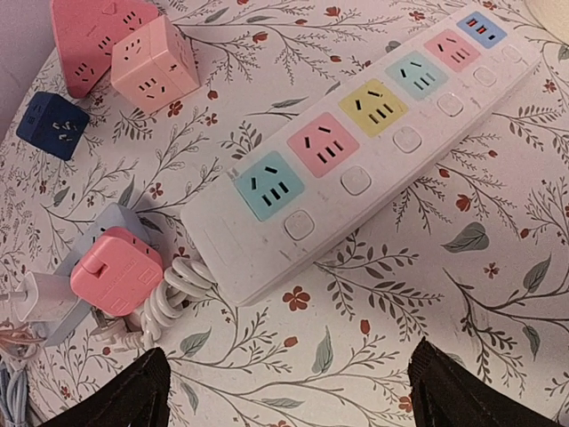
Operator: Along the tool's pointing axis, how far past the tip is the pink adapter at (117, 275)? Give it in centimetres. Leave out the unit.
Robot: 9.1
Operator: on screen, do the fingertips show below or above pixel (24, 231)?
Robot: below
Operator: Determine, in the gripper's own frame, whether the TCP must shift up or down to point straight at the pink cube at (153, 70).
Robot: up
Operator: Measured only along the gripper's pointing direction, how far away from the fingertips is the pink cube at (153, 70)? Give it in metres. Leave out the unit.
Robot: 0.179
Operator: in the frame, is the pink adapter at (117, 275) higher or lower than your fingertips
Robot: higher
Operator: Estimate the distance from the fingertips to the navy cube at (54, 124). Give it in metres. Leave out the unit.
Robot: 0.325
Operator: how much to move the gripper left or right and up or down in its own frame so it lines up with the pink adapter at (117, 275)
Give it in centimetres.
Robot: 12.1 to the left, 3.5 down
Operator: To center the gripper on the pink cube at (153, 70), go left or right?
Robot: left
